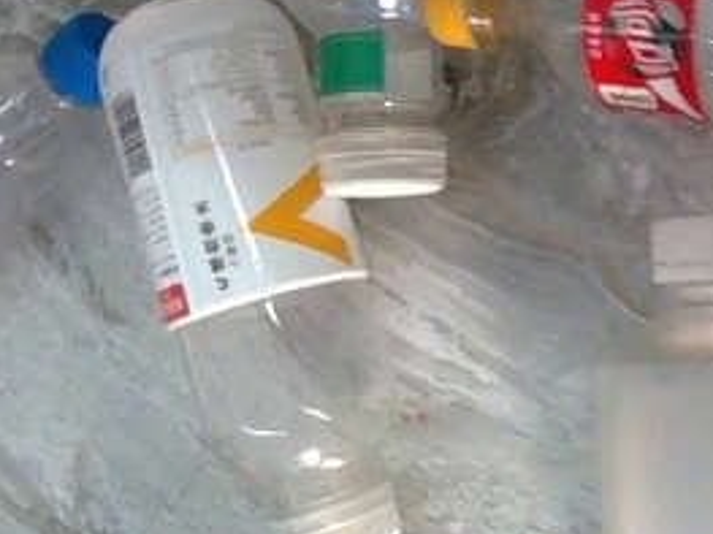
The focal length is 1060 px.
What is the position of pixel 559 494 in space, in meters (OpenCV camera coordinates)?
(0.066, 0.074, 0.340)

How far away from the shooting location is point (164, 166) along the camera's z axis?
1.126 ft

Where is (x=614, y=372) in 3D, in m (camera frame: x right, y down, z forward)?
(0.069, 0.029, 0.278)

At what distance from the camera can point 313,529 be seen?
0.338 meters

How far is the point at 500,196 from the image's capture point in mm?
351

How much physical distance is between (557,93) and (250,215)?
0.104 metres

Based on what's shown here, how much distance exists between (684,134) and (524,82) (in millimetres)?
59

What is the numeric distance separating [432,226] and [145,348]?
0.474 ft

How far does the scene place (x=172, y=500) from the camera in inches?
17.41

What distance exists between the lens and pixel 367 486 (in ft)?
1.125

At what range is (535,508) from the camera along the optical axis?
13.61 inches

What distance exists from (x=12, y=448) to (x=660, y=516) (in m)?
0.327

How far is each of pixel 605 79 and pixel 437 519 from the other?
0.559 feet

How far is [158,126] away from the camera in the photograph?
1.127ft

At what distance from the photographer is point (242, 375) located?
1.120 feet

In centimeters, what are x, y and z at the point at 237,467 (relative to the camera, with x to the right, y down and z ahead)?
(-3.6, 6.4, 35.4)

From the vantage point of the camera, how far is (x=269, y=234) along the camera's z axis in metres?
0.335
